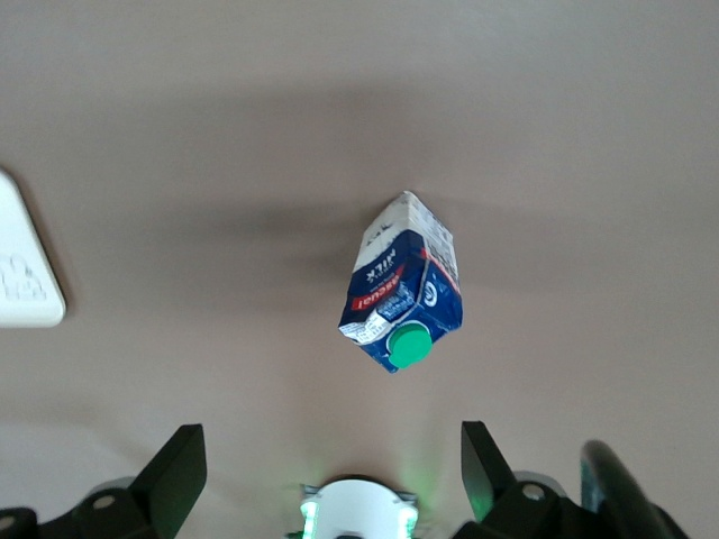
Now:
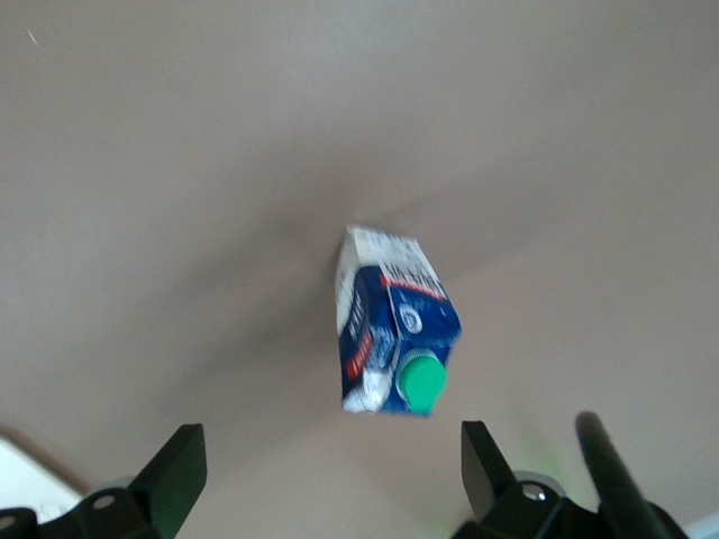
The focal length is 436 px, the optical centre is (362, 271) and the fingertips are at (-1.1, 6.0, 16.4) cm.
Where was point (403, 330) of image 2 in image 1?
[422, 298]
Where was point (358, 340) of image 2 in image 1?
[373, 284]
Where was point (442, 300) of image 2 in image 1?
[457, 293]
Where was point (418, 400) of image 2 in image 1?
[398, 356]
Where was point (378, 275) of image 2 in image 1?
[420, 244]
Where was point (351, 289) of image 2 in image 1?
[388, 241]
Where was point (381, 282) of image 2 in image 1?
[421, 251]
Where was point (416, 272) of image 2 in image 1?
[446, 259]
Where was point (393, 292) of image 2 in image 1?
[429, 265]
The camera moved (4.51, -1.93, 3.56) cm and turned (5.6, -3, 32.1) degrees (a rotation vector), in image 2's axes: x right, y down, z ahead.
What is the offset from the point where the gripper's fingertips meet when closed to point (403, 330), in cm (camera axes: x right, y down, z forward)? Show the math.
Same point in image 1: (422, 298)
Lens distortion: small
Corrected for the turn = (422, 298) rotated by (-5.6, 3, -32.1) degrees = (462, 296)
Parallax in x = 462 − 403 = 59 px
Pixels from centre = 462 − 362 = 100 px
Depth = (focal length × move right − pixels from centre × move ahead) ÷ parallax = (436 × 4.51 − 100 × 3.56) ÷ 59 = (1966.36 − 356) ÷ 59 = 1610.36 ÷ 59 = 27.3 cm
Right of the camera = (x − centre x) × depth ÷ focal length = (403 − 362) × 27.3 ÷ 436 = 2.6 cm
Down from the camera = (y − centre y) × depth ÷ focal length = (330 − 271) × 27.3 ÷ 436 = 3.7 cm
From the fingertips = (right, down, depth) − fingertips = (2.6, 3.7, 27.3) − (-1.1, 6.0, 16.4) = (3.7, -2.3, 10.9) cm
If I closed now, would that point be between the fingertips? no
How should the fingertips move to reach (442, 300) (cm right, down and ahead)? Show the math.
Same point in image 1: (457, 293)
Lens distortion: small
Corrected for the turn = (457, 293) rotated by (-5.6, 3, -32.1) degrees = (489, 273)
Parallax in x = 489 − 442 = 47 px
Pixels from centre = 489 − 362 = 127 px
Depth = (focal length × move right − pixels from centre × move ahead) ÷ parallax = (436 × 4.51 − 127 × 3.56) ÷ 47 = (1966.36 − 452.12) ÷ 47 = 1514.24 ÷ 47 = 32.2 cm
Right of the camera = (x − centre x) × depth ÷ focal length = (442 − 362) × 32.2 ÷ 436 = 5.9 cm
Down from the camera = (y − centre y) × depth ÷ focal length = (300 − 271) × 32.2 ÷ 436 = 2.1 cm
From the fingertips = (right, down, depth) − fingertips = (5.9, 2.1, 32.2) − (-1.1, 6.0, 16.4) = (7.0, -3.9, 15.8) cm
If I closed now, would that point be between the fingertips? no
